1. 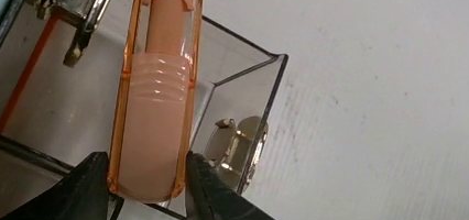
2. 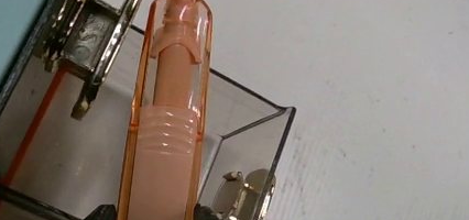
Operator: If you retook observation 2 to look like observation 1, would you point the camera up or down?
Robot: Down
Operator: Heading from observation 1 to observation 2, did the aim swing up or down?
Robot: Up
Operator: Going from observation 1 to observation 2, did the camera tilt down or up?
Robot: Up
